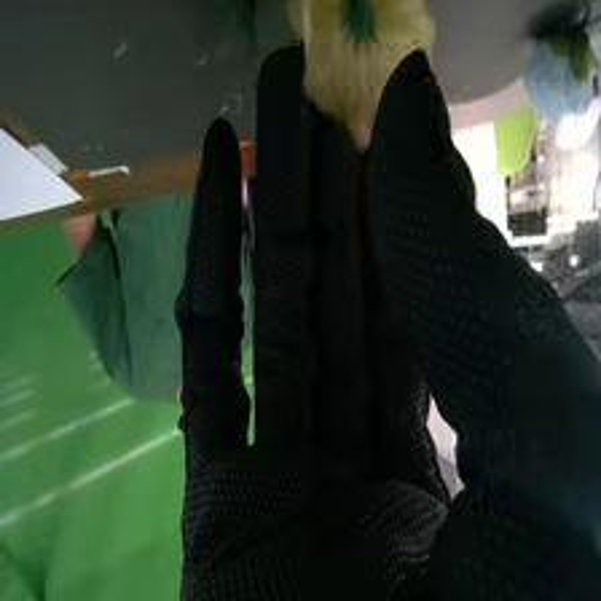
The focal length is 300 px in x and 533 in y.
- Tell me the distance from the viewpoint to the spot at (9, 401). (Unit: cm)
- Approximately 88.9 cm
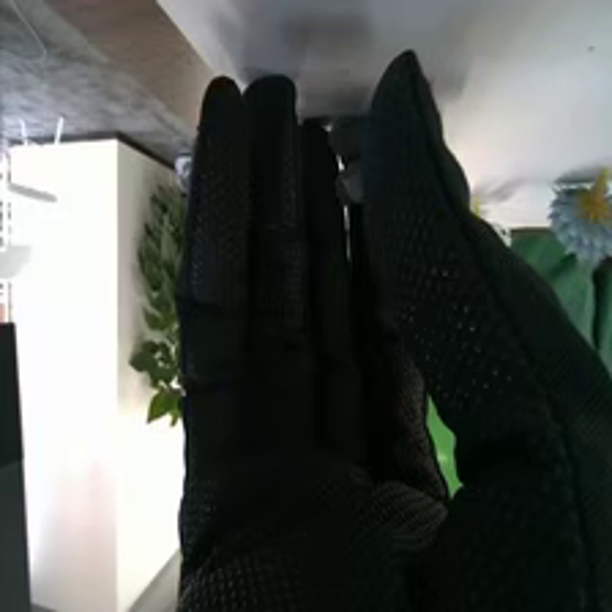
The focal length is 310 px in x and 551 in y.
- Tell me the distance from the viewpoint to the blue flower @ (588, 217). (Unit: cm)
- Approximately 17.3 cm
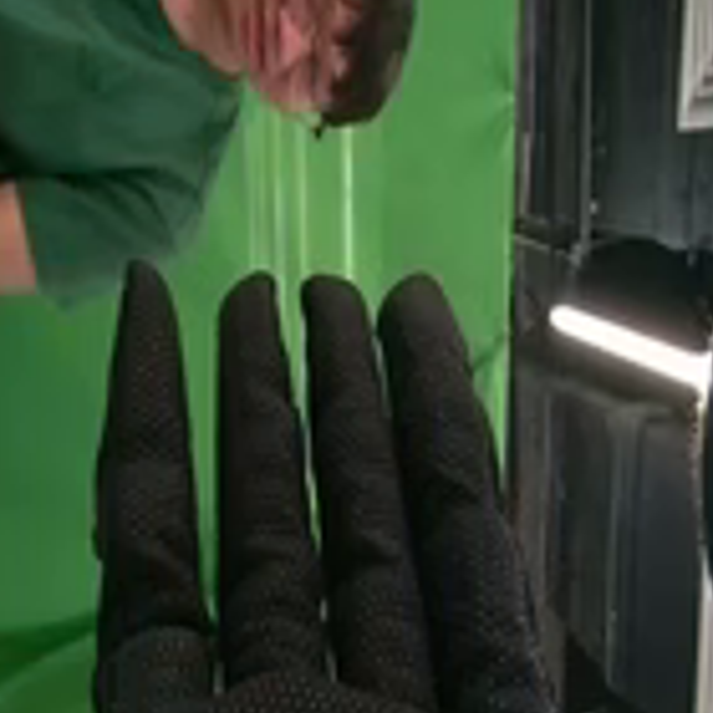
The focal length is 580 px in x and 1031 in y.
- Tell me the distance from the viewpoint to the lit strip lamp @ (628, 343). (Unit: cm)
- Approximately 180.2 cm
